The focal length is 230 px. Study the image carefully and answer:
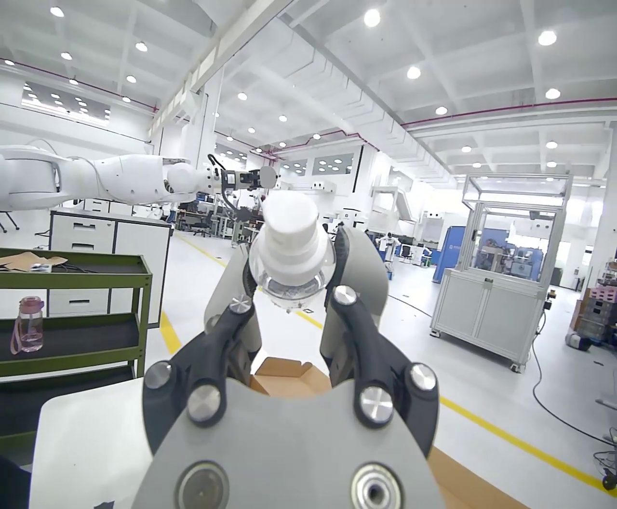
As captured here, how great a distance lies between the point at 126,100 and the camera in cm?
530.7

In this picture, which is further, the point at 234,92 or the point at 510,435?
the point at 234,92

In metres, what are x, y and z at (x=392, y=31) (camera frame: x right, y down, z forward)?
(1.133, -2.684, 2.729)

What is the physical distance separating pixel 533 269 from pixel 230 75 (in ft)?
16.792

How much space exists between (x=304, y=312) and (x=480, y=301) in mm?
1822

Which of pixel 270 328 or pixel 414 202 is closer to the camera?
pixel 270 328

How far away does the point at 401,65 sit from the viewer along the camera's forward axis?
3245mm

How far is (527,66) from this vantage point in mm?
2639

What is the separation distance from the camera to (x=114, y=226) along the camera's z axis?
4.689 ft

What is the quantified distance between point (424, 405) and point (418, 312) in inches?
149.22

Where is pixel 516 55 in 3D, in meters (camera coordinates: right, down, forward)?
(2.665, -2.356, 2.545)

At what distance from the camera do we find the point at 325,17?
271.6 cm

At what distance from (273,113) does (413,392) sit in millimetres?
5987

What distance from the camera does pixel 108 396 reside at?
0.517 metres

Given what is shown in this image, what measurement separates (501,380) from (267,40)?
4.590 m

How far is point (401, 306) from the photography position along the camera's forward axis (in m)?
3.442

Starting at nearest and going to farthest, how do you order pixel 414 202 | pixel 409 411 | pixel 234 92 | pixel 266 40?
pixel 409 411
pixel 266 40
pixel 234 92
pixel 414 202

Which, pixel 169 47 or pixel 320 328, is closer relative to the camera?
pixel 320 328

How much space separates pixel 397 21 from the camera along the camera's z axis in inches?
101.80

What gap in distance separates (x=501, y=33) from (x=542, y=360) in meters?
3.746

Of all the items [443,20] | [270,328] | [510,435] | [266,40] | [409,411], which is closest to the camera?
[409,411]

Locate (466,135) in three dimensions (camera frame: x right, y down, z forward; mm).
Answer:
(3314, -2207, 4469)

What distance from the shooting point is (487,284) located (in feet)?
7.286
